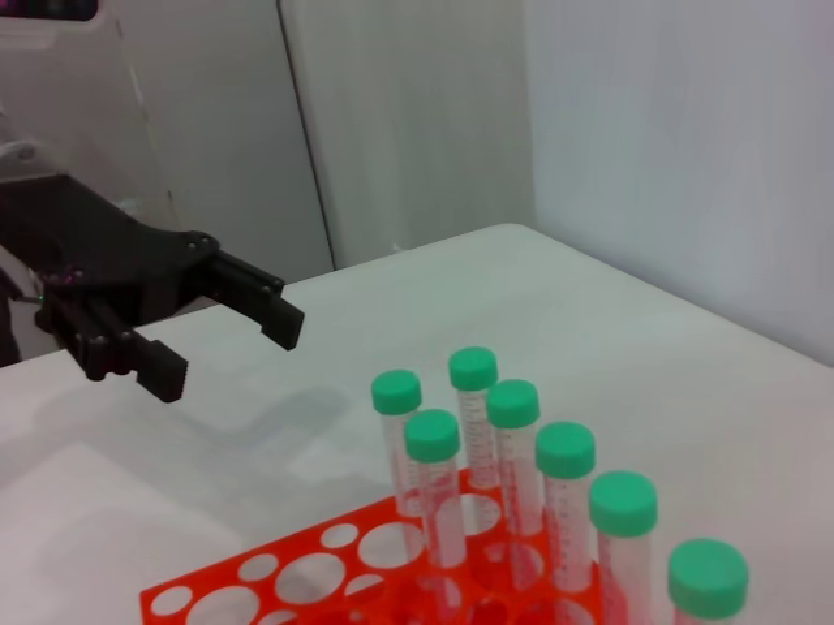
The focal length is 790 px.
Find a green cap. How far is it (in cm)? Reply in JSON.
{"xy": [708, 569], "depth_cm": 21.8}
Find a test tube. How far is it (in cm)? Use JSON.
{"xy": [566, 449], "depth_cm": 27.5}
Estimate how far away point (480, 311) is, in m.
0.682
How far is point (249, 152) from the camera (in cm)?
222.2
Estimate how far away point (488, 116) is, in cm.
122.6
